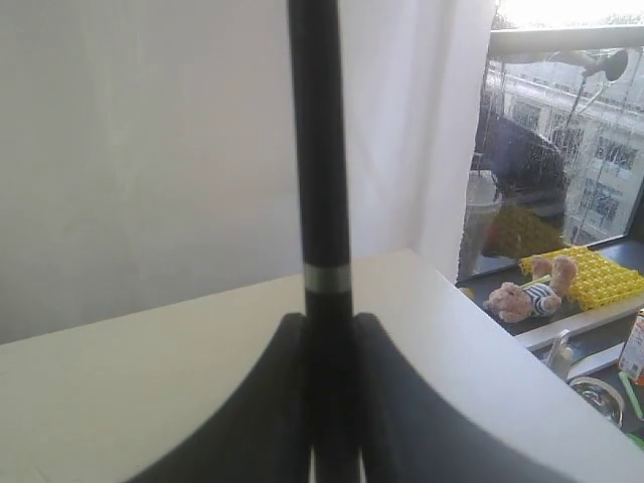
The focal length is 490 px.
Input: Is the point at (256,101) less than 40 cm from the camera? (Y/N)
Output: N
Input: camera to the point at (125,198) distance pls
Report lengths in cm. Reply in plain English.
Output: In camera coordinates, the point at (125,198) has a depth of 51.5 cm.
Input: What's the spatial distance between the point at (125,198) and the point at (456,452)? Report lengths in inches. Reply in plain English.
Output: The Euclidean distance from the point at (125,198) to the point at (456,452) measures 19.9 in.
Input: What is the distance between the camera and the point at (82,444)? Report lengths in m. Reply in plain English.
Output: Measured from the camera, the point at (82,444) is 0.354 m away.
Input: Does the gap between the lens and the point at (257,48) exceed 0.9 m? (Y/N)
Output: N
